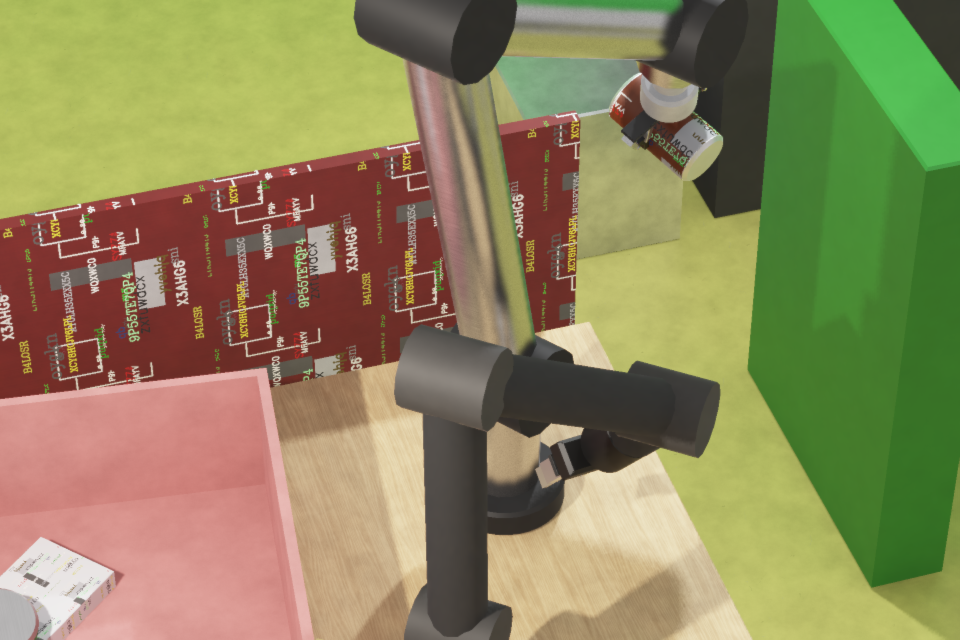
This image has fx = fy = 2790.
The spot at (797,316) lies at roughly 4.43 m from the camera.
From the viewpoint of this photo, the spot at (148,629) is 3.02 m away.
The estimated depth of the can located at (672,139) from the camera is 3.10 m.
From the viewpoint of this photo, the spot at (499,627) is 2.77 m away.
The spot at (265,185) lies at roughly 3.22 m from the camera.
